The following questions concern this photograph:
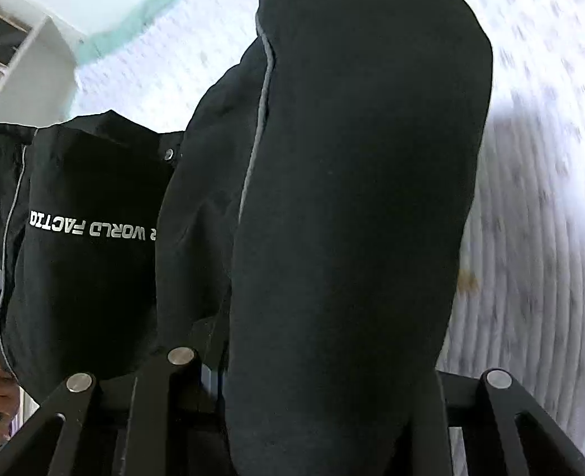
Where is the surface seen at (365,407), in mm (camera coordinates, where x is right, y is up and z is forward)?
(13, -31, 56)

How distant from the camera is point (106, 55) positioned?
0.922 m

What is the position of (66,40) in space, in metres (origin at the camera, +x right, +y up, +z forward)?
(-0.869, 0.730, 0.927)

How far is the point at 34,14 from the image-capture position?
759mm

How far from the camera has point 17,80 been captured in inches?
34.73

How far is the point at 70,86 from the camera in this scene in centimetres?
104.5

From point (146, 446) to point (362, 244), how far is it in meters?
0.054

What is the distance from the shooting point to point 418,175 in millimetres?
61

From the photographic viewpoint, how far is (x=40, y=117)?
100.6 cm

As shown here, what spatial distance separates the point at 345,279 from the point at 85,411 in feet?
0.194

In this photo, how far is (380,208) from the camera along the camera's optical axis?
61mm

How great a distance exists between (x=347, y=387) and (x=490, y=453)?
3.6 cm

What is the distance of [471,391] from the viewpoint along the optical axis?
7.0cm

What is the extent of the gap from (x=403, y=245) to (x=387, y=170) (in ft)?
0.047

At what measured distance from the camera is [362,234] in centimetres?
6.1

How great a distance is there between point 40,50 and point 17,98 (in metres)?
0.239

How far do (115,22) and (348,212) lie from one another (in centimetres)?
123.0

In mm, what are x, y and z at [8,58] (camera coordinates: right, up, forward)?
(-1120, 667, 842)
